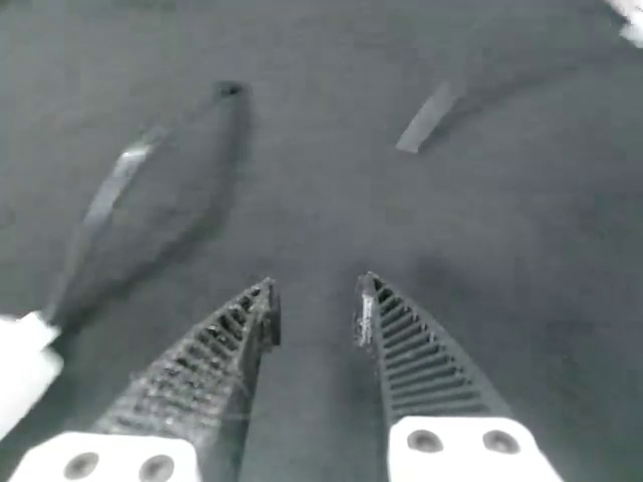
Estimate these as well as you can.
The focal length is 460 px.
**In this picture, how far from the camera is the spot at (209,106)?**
~18.3cm.

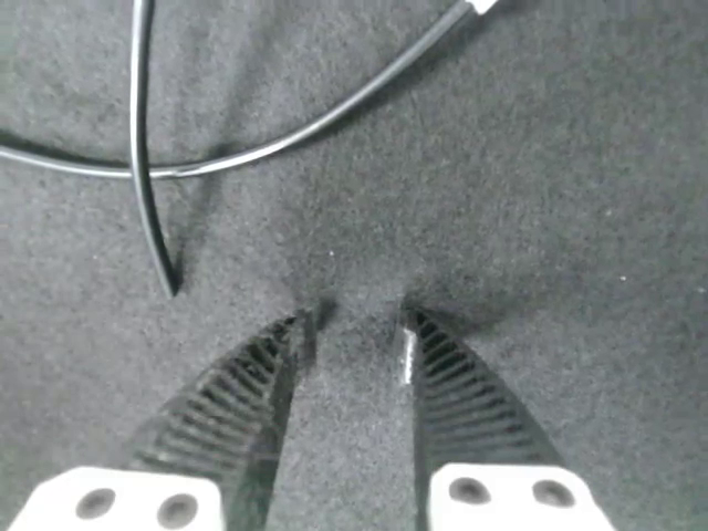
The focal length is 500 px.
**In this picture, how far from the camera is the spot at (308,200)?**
~11.4cm.

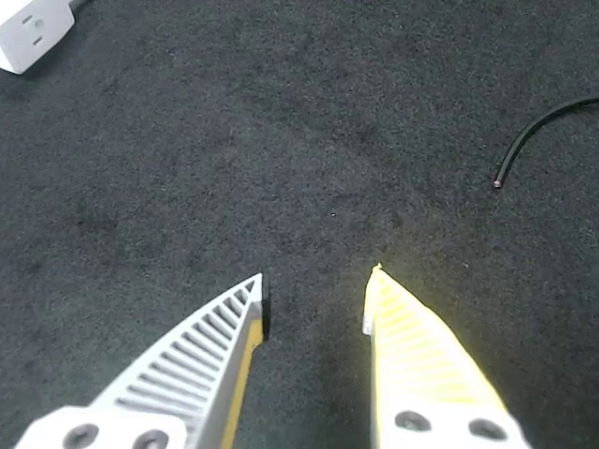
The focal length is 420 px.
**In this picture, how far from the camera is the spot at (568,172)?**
~19.5cm.

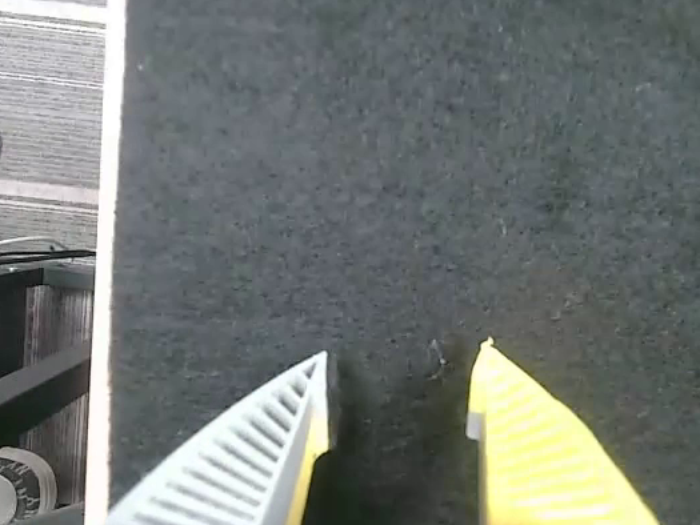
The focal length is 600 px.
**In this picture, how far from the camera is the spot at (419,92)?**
~14.4cm.

